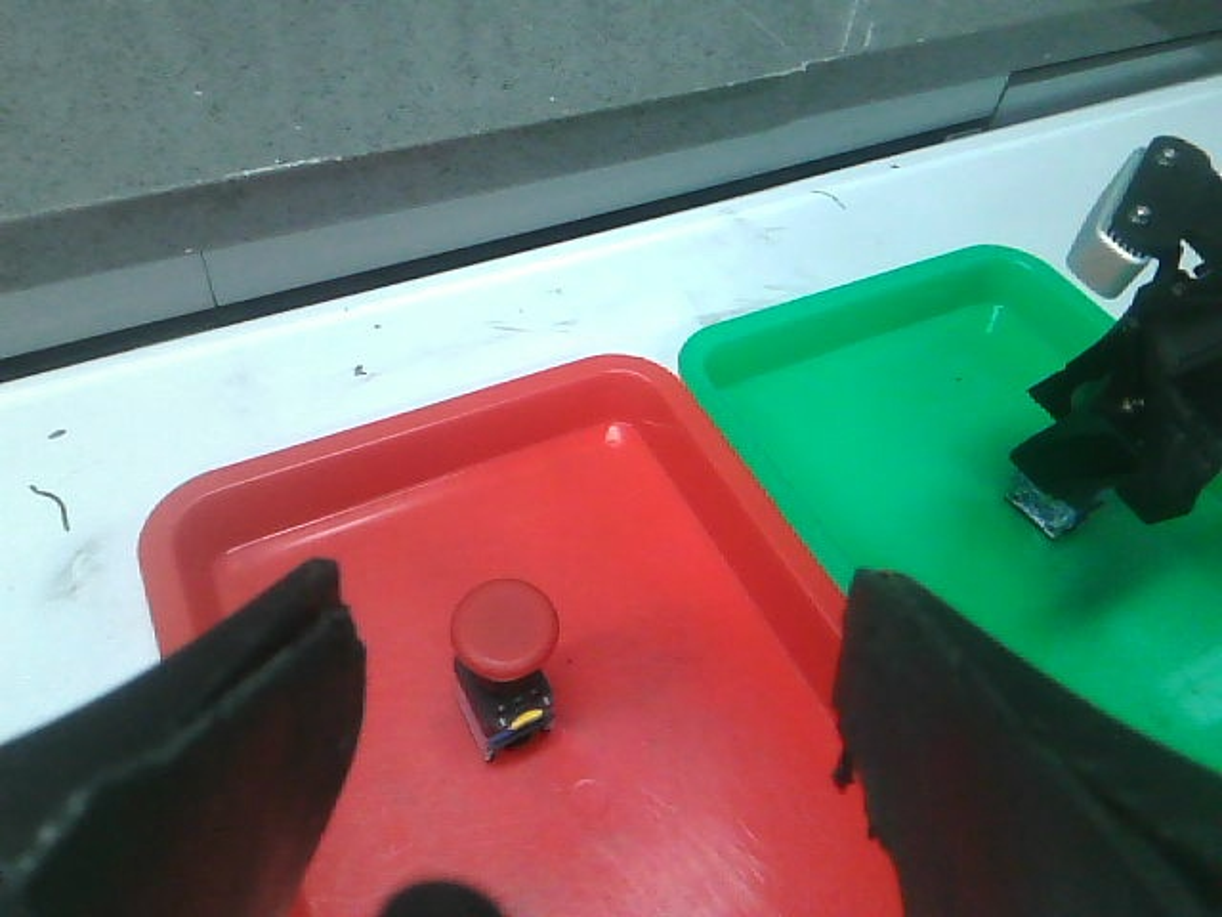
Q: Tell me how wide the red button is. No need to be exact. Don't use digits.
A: Four centimetres
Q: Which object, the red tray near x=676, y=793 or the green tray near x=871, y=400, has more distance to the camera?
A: The green tray
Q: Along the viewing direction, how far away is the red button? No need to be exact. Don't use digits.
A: Thirty-three centimetres
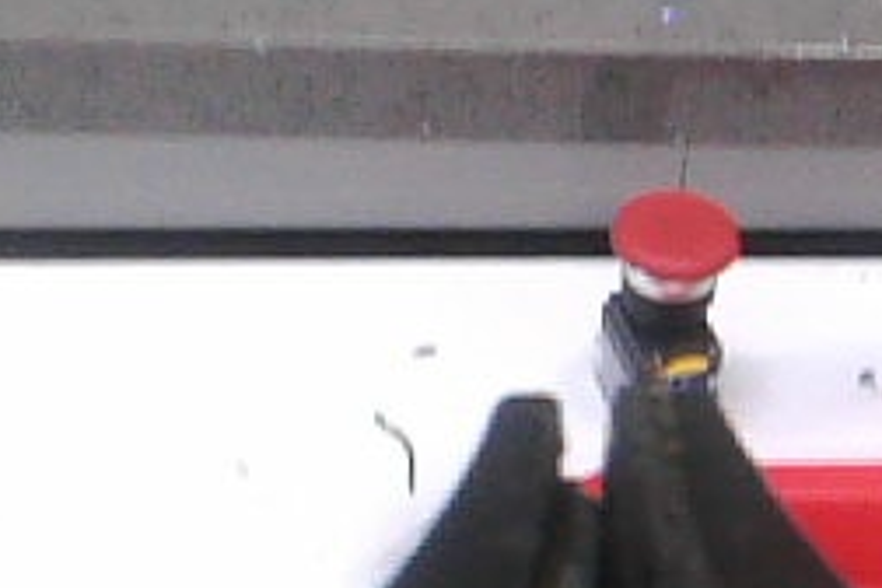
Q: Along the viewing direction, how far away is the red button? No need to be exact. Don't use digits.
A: Fifty centimetres
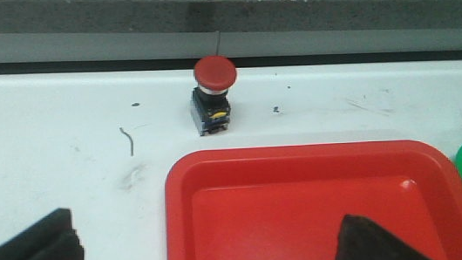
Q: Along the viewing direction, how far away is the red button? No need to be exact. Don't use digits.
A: Thirty-seven centimetres
